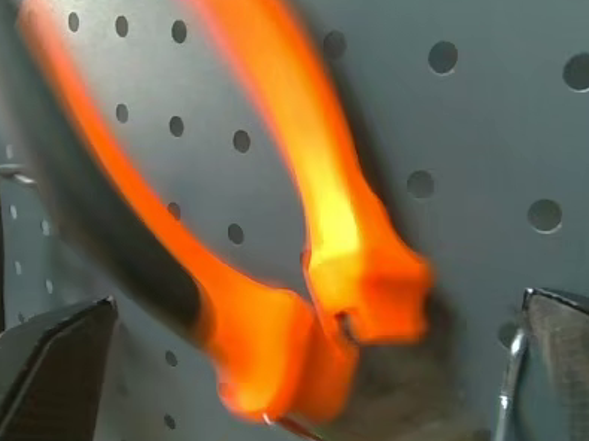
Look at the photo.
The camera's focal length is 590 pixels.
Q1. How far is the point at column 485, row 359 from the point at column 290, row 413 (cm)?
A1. 4.0 centimetres

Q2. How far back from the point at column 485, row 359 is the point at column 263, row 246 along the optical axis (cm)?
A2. 2.9 centimetres

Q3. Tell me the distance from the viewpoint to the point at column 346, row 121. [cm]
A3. 12.5 centimetres

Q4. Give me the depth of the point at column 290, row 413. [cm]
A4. 11.0 centimetres

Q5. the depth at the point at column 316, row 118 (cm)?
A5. 11.9 centimetres

